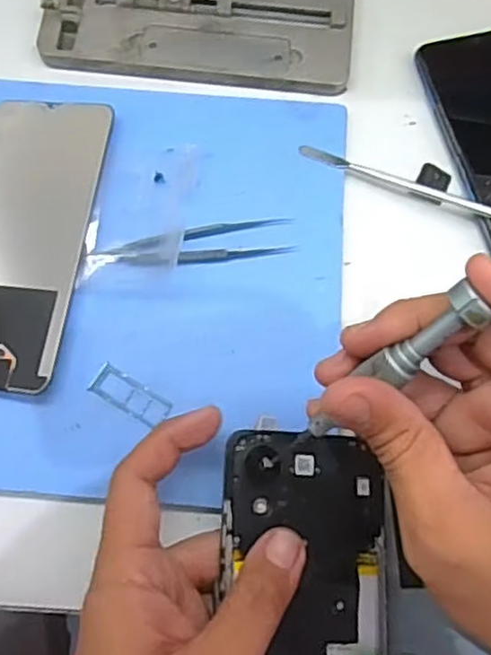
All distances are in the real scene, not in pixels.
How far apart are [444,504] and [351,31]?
28.0 centimetres

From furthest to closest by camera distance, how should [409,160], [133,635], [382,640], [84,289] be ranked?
[409,160], [84,289], [382,640], [133,635]

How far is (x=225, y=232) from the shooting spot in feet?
1.166

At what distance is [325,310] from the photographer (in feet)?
1.154

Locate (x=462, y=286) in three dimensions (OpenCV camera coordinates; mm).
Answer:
(72, -14, 231)

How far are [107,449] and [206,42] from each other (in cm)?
23.2

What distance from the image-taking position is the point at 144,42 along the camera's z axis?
1.258 feet

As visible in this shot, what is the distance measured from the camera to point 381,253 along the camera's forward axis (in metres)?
0.368

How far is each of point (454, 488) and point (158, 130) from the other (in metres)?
0.240

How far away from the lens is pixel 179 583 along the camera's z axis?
11.32 inches

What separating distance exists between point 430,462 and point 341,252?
149 millimetres

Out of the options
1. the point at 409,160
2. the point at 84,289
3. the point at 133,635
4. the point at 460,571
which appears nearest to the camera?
the point at 460,571

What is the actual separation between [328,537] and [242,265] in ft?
0.440

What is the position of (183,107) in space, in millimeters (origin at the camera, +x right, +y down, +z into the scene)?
(-34, -123, 376)

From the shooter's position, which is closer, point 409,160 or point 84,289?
point 84,289

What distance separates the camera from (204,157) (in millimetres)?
369

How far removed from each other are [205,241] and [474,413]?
156 millimetres

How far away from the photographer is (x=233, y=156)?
0.370 metres

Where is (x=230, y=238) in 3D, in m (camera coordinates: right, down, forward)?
(-0.008, -0.046, 0.354)

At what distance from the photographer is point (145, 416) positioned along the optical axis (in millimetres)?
332

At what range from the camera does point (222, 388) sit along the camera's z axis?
33.9cm

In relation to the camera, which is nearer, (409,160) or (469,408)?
(469,408)

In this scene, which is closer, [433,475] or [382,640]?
[433,475]
